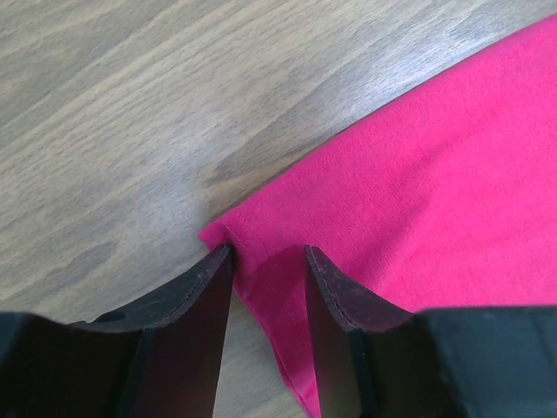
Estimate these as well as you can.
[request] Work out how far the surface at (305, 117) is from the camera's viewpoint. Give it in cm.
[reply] Depth: 14.6 cm.
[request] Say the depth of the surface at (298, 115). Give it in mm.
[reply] That's 146 mm.
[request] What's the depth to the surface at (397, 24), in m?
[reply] 0.142 m, roughly.
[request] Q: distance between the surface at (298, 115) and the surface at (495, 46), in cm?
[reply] Roughly 9.0 cm in a straight line.
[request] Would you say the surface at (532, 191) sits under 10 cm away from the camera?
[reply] No.
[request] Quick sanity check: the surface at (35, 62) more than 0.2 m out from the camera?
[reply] No.
